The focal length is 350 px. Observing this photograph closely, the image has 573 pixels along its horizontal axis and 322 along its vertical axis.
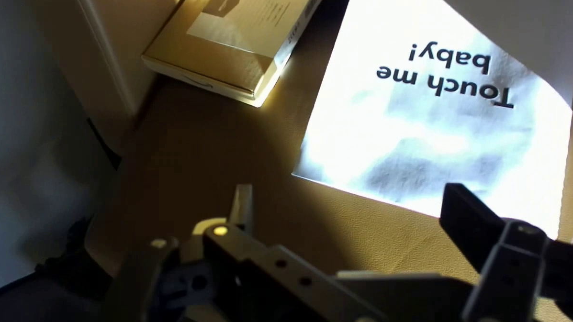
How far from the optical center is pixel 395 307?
0.086 m

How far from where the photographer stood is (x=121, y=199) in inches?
17.04

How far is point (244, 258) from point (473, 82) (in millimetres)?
356

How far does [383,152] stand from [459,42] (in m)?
0.144

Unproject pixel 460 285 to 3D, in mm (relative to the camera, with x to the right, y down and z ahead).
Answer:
(46, 33, 93)

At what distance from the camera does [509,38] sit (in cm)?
36.8

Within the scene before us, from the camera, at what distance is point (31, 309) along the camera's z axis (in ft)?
3.672

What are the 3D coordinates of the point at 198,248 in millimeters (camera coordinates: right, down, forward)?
(-29, 28, 113)

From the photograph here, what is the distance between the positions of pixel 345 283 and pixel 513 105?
0.344 m

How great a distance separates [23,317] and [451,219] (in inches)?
54.24

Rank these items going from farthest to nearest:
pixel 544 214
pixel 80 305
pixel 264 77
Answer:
pixel 80 305 → pixel 264 77 → pixel 544 214

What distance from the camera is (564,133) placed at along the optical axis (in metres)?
0.342

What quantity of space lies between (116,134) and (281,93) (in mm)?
266

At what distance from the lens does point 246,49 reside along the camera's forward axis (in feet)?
1.323

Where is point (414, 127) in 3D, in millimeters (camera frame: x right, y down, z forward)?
(132, -35, 365)

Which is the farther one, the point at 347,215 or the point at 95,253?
the point at 95,253

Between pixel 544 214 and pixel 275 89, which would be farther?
pixel 275 89

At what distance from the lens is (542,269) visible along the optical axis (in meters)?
0.093

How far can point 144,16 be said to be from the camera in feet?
1.367

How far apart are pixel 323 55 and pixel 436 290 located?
372 mm

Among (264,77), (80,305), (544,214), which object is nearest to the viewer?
(544,214)

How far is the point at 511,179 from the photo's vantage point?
33.6cm

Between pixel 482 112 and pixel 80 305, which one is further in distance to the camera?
pixel 80 305
